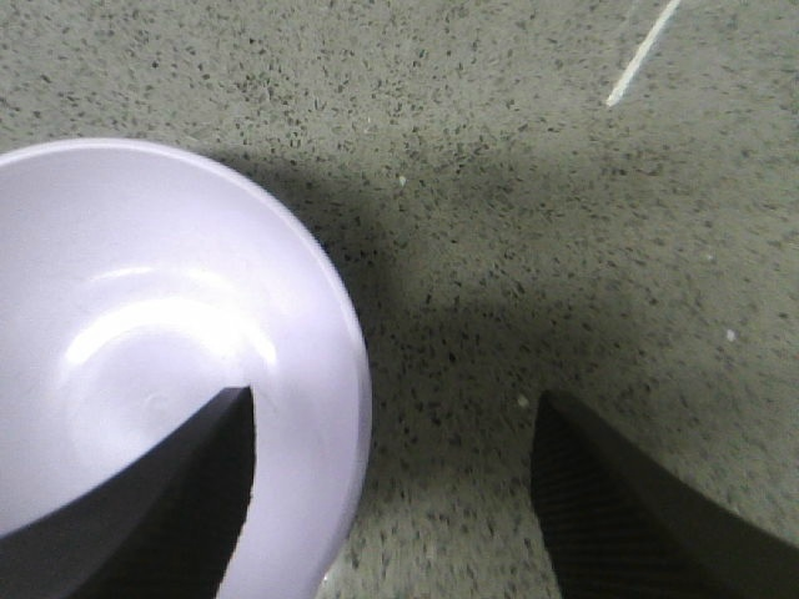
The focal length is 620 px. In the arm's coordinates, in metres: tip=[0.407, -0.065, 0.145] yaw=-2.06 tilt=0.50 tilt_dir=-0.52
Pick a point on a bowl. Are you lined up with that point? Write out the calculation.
Bowl: pixel (162, 286)
Going straight down, the gripper lands at: (389, 401)
Error right in the picture ~ -0.072 m
Error up in the picture ~ 0.035 m
Picture right, in the arm's axes = (cos(yaw), sin(yaw)) = (cos(-2.06), sin(-2.06)) = (-0.470, -0.883)
Picture up, in the arm's axes = (-sin(yaw), cos(yaw)) = (0.883, -0.470)
Move = error right * picture right + error up * picture up = -0.072 * (-0.470, -0.883) + 0.035 * (0.883, -0.470) = (0.065, 0.047) m
Goal = tip + move = (0.407, -0.065) + (0.065, 0.047) = (0.472, -0.018) m
Length of the move = sqrt(0.065**2 + 0.047**2) = 0.080 m
Lined up (within 0.02 m)? 0.080 >= 0.02, so no
